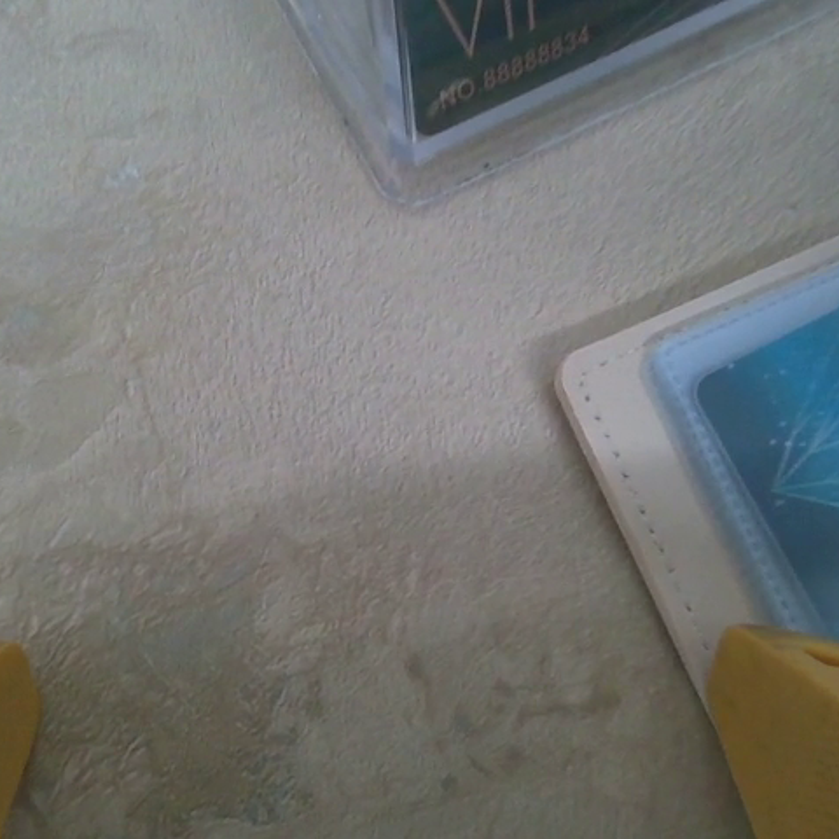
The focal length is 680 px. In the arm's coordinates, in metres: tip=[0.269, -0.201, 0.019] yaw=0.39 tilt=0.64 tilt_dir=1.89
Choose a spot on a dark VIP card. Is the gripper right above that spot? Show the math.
Dark VIP card: at (476, 53)
Going straight down, the gripper lands at: (362, 658)
Error right in the picture ≈ 0.015 m
Error up in the picture ≈ 0.084 m
Picture right, in the arm's axes = (cos(yaw), sin(yaw)) = (cos(0.39), sin(0.39)) = (0.925, 0.380)
Picture up, in the arm's axes = (-sin(yaw), cos(yaw)) = (-0.380, 0.925)
Move = error right * picture right + error up * picture up = 0.015 * (0.925, 0.380) + 0.084 * (-0.380, 0.925) = (-0.018, 0.083) m
Goal = tip + move = (0.269, -0.201) + (-0.018, 0.083) = (0.251, -0.118) m
Distance to move = sqrt((-0.018)^2 + 0.083^2) = 0.085 m
Lined up (within 0.02 m)? 0.085 >= 0.02, so no
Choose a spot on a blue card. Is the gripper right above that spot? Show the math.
Blue card: at (813, 415)
Going straight down, the gripper lands at: (362, 658)
Error right in the picture ≈ 0.064 m
Error up in the picture ≈ 0.034 m
Picture right, in the arm's axes = (cos(yaw), sin(yaw)) = (cos(0.39), sin(0.39)) = (0.925, 0.380)
Picture up, in the arm's axes = (-sin(yaw), cos(yaw)) = (-0.380, 0.925)
Move = error right * picture right + error up * picture up = 0.064 * (0.925, 0.380) + 0.034 * (-0.380, 0.925) = (0.046, 0.056) m
Goal = tip + move = (0.269, -0.201) + (0.046, 0.056) = (0.315, -0.145) m
Distance to move = sqrt(0.046^2 + 0.056^2) = 0.072 m
Lined up (within 0.02 m)? 0.072 >= 0.02, so no
